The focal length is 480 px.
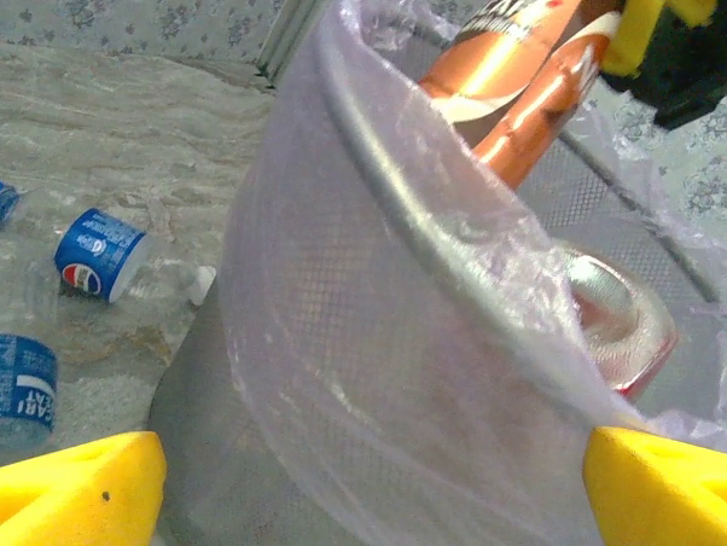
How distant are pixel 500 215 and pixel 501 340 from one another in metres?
0.028

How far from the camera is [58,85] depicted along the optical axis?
47.1 centimetres

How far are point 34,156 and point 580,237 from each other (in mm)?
441

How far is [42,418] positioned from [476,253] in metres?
0.247

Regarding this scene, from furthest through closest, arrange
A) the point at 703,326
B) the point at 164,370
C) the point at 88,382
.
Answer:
1. the point at 164,370
2. the point at 88,382
3. the point at 703,326

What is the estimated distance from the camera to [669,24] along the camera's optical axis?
0.199 meters

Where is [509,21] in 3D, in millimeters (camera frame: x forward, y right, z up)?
(173, 53, 92)

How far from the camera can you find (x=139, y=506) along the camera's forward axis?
85 millimetres

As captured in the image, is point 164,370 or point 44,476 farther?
point 164,370

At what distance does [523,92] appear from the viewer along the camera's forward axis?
17.0cm

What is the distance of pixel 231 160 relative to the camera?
1.820 feet

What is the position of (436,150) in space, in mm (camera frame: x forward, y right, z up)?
(113, 17, 29)

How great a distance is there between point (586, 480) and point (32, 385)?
262 mm

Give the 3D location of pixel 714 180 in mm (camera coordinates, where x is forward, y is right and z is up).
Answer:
(535, 401, 105)

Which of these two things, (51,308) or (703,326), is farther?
(51,308)

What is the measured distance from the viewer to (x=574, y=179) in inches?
12.07

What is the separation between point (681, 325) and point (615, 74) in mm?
140

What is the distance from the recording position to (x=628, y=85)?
0.231 m

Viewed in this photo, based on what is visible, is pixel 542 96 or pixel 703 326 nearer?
pixel 542 96

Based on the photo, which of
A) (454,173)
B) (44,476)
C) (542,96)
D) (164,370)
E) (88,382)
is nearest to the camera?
(44,476)

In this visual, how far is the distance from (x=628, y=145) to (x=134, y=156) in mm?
432

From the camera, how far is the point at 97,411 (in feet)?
1.006

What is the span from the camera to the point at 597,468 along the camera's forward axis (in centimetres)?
8.8
